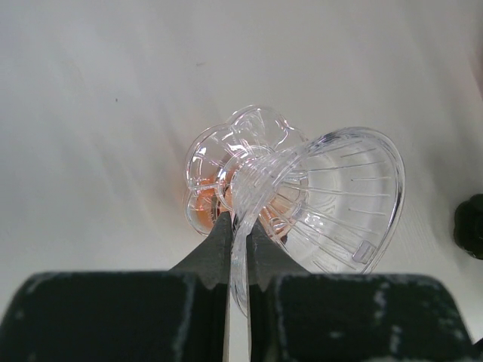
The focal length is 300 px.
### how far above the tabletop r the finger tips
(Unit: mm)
210

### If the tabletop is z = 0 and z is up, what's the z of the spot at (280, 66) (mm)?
0

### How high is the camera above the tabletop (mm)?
356

